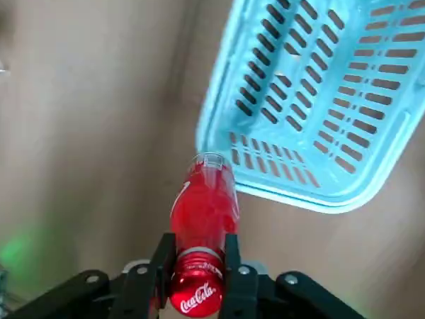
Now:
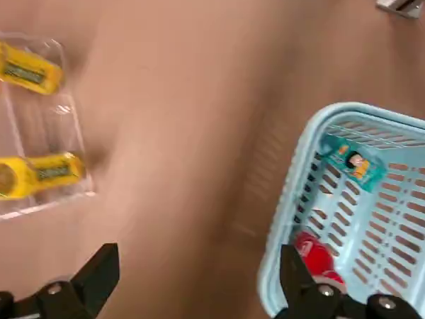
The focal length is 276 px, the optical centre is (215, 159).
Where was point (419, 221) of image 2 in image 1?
[397, 68]
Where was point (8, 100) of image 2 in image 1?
out of view
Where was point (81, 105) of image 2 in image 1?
out of view
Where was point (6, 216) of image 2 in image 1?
out of view
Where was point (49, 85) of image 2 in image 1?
out of view
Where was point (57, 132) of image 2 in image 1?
out of view
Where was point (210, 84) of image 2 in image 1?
out of view
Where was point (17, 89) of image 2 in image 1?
out of view
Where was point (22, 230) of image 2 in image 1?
out of view
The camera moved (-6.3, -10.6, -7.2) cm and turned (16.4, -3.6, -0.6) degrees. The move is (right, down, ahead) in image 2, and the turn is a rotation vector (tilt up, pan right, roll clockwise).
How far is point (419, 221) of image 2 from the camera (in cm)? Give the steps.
Same point in image 1: (397, 68)
Lens distortion: small
Without the rotation = (397, 68) rotated by (-16.4, 3.6, 0.6) degrees = (413, 150)
Shift in y = 150 − 221 = -71 px
Pixels from centre = 150 − 159 = -9 px
Depth = (focal length × move down − pixels from centre × move ahead) / shift = (276 × (-10.6) − (-9) × (-7.2)) / (-71) = (-2925.6 − 64.8) / (-71) = -2990.4 / (-71) = 42.1 cm
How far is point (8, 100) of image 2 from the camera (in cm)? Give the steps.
Same point in image 1: out of view, so can't triangulate
Estimated depth ≈ 55.6 cm
